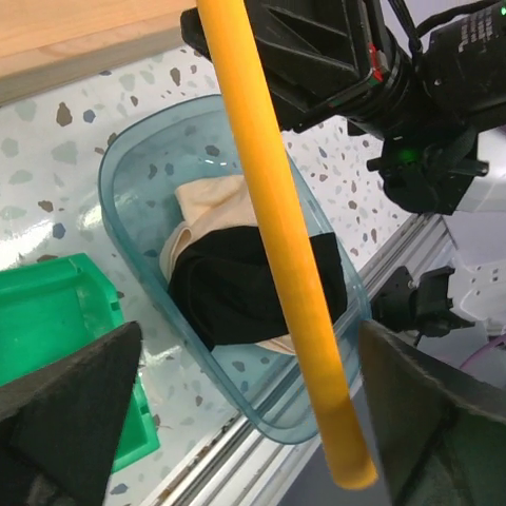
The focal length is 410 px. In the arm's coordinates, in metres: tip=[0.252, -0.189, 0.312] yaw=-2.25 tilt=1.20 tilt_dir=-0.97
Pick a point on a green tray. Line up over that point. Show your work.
Green tray: at (6, 324)
Spot straight below the gripper: (249, 324)
Offset right in the picture ≈ -0.053 m
Offset up in the picture ≈ 0.019 m
Picture right, in the arm's axes = (cos(yaw), sin(yaw)) = (cos(-2.25), sin(-2.25)) = (-0.628, -0.778)
Picture up, in the arm's axes = (-sin(yaw), cos(yaw)) = (0.778, -0.628)
Move = offset right × picture right + offset up × picture up = -0.053 × (-0.628, -0.778) + 0.019 × (0.778, -0.628) = (0.048, 0.029) m
Goal = tip + move = (0.252, -0.189) + (0.048, 0.029) = (0.300, -0.160) m
Length of the move = √(0.048² + 0.029²) = 0.056 m
Lined up before the move (within 0.02 m)? 0.056 ≥ 0.02, so no
